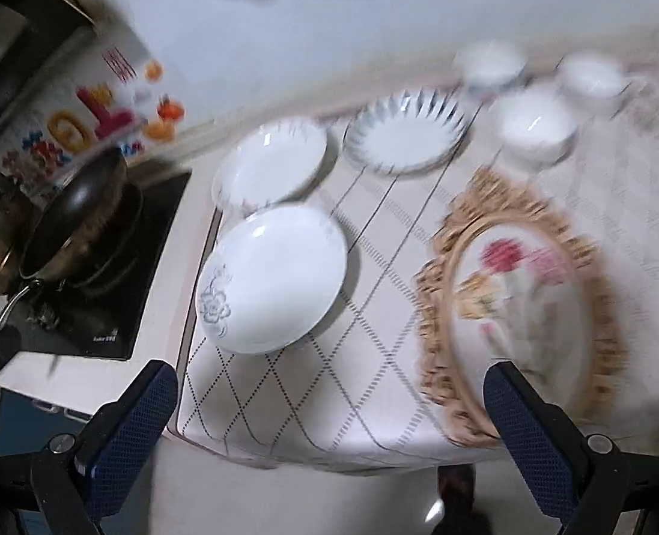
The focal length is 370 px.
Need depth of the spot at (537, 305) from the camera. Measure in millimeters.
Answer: approx. 329 mm
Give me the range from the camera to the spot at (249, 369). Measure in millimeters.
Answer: approx. 416 mm
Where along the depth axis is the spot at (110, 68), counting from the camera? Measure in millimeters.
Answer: approx. 547 mm
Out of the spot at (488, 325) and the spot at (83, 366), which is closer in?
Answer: the spot at (488, 325)
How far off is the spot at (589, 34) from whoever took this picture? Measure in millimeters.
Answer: approx. 433 mm
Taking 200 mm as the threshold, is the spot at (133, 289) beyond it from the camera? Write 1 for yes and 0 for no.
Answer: 1
